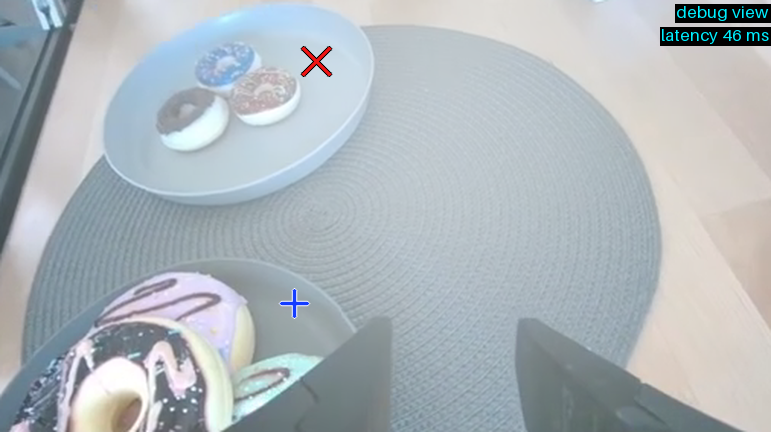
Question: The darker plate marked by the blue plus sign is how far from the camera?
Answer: About 10 inches

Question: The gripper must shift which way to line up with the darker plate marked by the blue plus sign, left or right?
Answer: Left

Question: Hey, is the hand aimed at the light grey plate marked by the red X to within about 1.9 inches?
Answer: No

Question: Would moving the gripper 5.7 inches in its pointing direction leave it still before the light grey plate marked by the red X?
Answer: Yes

